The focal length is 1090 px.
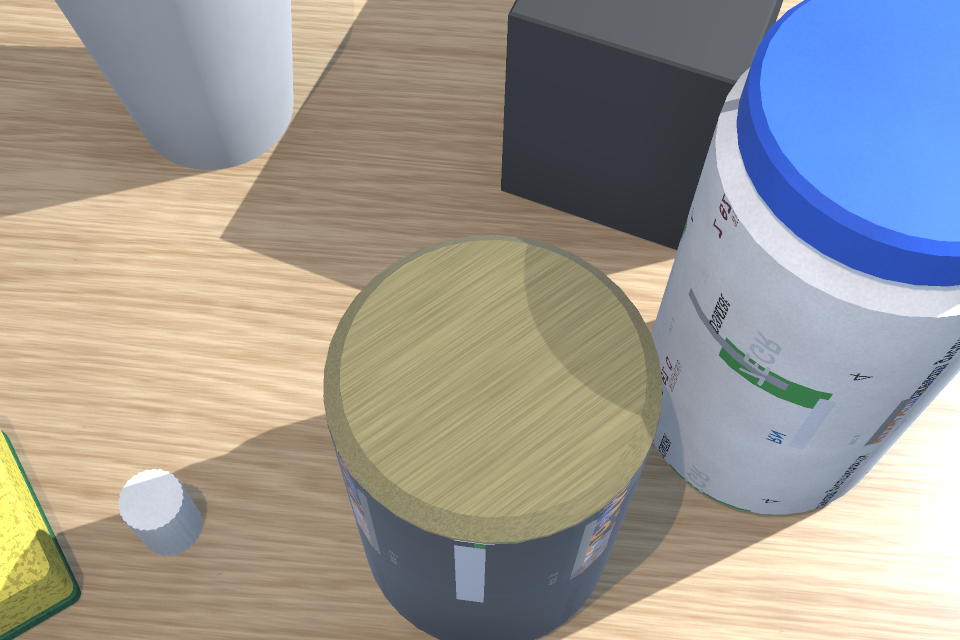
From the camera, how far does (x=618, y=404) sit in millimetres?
231

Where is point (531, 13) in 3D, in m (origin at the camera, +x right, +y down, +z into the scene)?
(0.015, -0.088, 0.313)

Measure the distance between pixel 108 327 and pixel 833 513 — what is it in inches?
9.47

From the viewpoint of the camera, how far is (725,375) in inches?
10.71

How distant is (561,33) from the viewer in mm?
312

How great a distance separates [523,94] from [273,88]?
90 mm

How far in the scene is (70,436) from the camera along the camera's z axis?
34.5 cm

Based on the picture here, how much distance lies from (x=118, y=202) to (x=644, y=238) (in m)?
0.186

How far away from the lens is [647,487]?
33.8cm

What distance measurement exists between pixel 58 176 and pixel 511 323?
226 mm

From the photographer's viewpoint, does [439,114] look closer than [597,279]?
No

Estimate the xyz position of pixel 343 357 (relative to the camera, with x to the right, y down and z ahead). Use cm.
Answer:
(-3.0, 0.8, 23.6)

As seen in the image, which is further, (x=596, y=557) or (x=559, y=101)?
(x=559, y=101)

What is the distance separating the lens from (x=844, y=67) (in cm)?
22.4

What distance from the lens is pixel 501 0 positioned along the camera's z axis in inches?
17.12

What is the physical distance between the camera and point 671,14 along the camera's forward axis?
31.3cm

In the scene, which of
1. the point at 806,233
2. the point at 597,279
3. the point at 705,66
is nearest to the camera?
the point at 806,233
